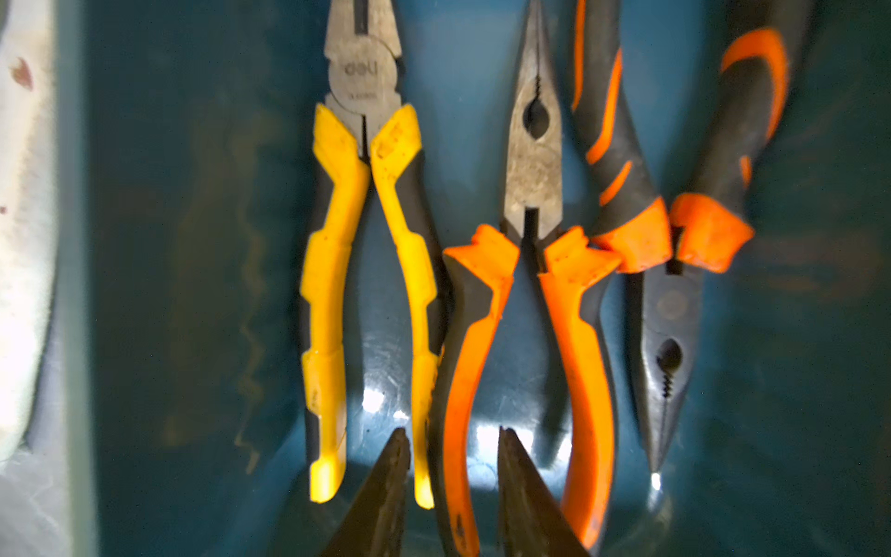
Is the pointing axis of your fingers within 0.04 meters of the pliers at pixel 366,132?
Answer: no
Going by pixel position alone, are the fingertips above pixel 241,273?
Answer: no
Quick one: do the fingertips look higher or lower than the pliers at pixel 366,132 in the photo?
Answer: lower
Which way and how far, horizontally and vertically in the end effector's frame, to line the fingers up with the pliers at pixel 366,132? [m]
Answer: 0.025 meters to the left, 0.080 meters up
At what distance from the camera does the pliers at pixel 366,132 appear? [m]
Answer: 0.095 meters
